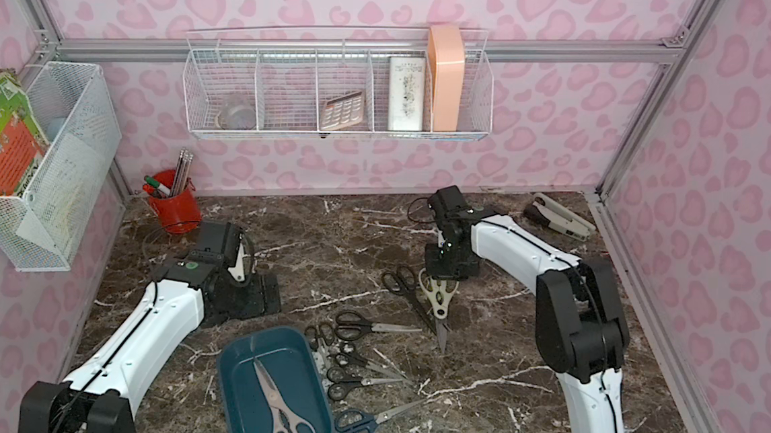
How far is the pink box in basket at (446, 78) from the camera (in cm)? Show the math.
True size ≈ 18.5 cm
Edge pixels: (446, 23), (446, 132)
Size in the image = 132 − 23 = 109 px
Focal length ≈ 500 px
Depth = focal length × true size ÷ size in the image = 500 × 18.5 ÷ 109 = 84.9 cm
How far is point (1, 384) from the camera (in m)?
0.84
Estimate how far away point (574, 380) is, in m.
0.62
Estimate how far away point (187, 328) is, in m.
0.59
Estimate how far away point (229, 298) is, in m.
0.73
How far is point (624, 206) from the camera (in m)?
1.22
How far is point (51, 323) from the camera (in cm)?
97.8
